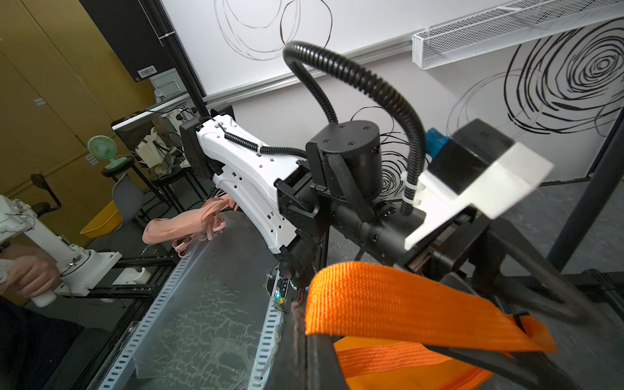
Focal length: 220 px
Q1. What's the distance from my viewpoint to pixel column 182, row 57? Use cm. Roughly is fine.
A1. 57 centimetres

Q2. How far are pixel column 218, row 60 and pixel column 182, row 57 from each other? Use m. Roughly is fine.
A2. 0.09 metres

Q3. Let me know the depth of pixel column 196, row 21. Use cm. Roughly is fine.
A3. 53 centimetres

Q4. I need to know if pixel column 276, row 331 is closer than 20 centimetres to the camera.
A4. No

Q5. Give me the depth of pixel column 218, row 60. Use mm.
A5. 573 millimetres

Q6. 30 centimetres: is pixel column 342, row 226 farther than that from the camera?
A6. No

